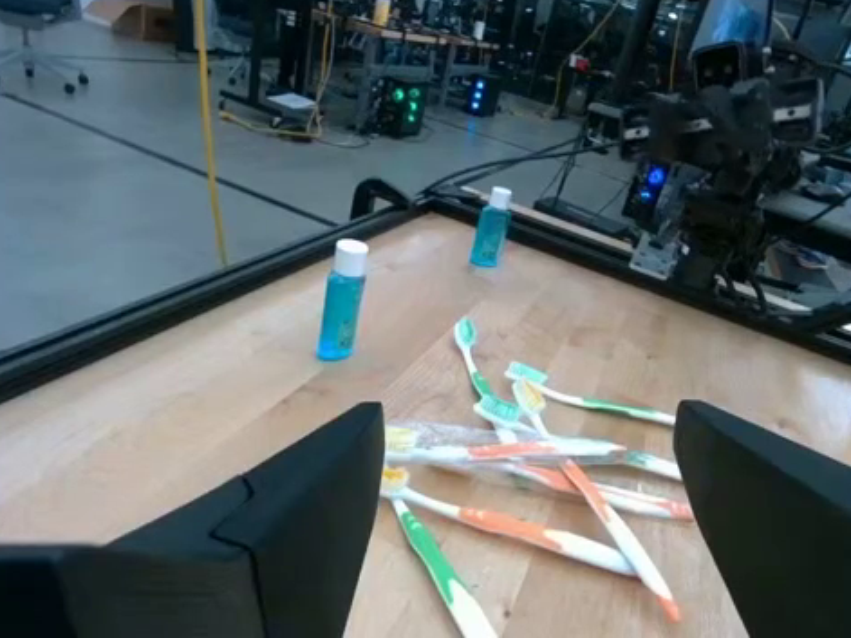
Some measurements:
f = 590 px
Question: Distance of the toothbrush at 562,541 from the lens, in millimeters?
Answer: 328 mm

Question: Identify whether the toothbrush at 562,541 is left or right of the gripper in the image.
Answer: right

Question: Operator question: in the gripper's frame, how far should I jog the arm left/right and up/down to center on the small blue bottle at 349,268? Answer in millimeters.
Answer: 98 mm to the left, 52 mm down

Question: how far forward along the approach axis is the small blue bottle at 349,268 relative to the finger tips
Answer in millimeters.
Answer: 305 mm

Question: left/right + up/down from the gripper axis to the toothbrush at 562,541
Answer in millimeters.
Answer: 40 mm to the right, 174 mm down

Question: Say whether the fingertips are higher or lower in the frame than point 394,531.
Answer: higher

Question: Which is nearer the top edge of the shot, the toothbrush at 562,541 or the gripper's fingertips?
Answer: the gripper's fingertips

